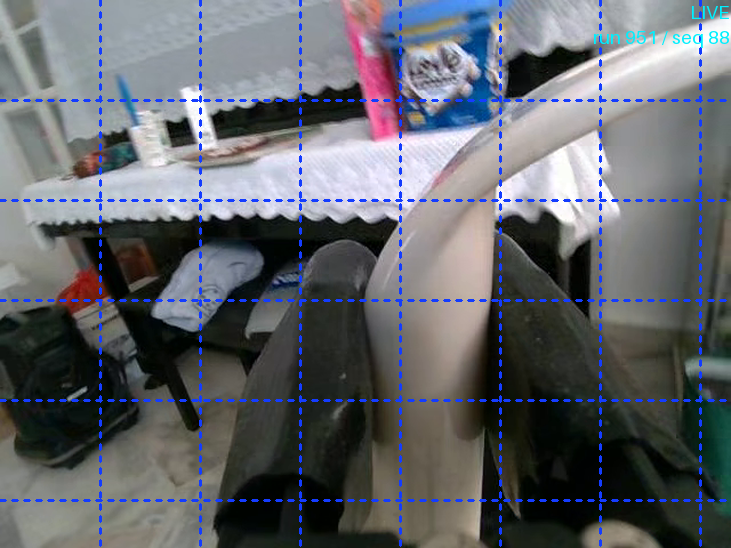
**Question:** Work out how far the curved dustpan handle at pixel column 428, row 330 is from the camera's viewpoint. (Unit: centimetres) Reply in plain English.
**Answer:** In this image, the depth of the curved dustpan handle at pixel column 428, row 330 is roughly 6.5 cm.

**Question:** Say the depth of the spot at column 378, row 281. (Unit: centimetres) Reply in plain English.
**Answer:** The camera sees the spot at column 378, row 281 at a depth of 6.7 cm.

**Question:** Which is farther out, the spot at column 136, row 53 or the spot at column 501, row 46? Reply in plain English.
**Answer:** Of the spot at column 136, row 53 and the spot at column 501, row 46, the one farther from the camera is the spot at column 136, row 53.

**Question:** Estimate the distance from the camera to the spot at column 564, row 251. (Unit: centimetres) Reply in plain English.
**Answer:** The depth at the spot at column 564, row 251 is 57.9 cm.

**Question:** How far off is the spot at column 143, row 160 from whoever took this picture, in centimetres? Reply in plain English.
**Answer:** From where the picture was taken, the spot at column 143, row 160 is about 105.6 cm away.

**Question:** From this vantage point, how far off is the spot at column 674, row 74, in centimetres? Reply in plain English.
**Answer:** The spot at column 674, row 74 has a depth from the camera of 6.4 cm.

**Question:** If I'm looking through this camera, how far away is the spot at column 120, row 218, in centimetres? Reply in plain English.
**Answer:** The spot at column 120, row 218 sits 104.0 cm from the camera.

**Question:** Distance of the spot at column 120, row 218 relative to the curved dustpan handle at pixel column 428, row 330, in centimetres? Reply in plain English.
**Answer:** Between the curved dustpan handle at pixel column 428, row 330 and the spot at column 120, row 218, the distance is 113.9 cm.

